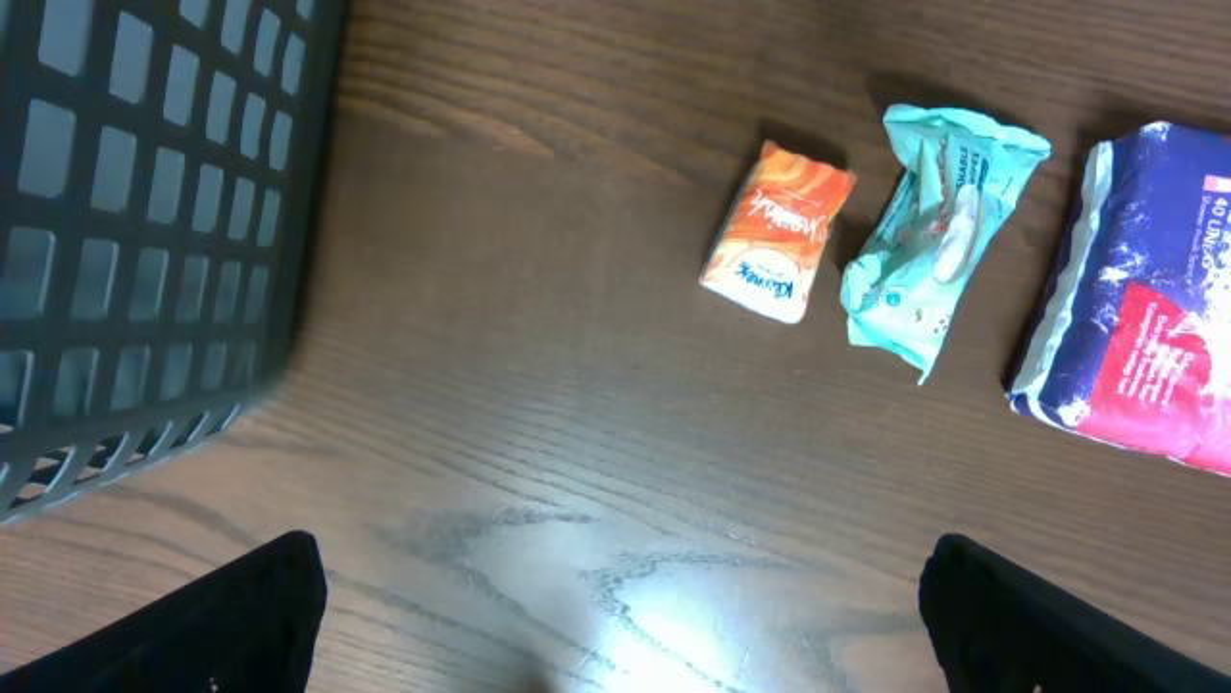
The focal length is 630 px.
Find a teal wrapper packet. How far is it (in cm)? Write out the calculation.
Pixel: (968, 156)
Edges: (852, 342), (978, 115)
Span in pixels = √((978 − 852)² + (342 − 115)²) = 260 px
Real span ≈ 11.7 cm
Distance from the camera = focal length × real span / span in pixels = 630 × 11.7 / 260 = 28.4 cm
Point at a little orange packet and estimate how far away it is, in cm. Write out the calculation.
Pixel: (762, 266)
Edges: (748, 306), (806, 158)
Span in pixels = √((806 − 748)² + (306 − 158)²) = 159 px
Real span ≈ 7.3 cm
Distance from the camera = focal length × real span / span in pixels = 630 × 7.3 / 159 = 28.9 cm
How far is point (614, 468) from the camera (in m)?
0.329
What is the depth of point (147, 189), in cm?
20.9
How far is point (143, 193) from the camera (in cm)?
20.7
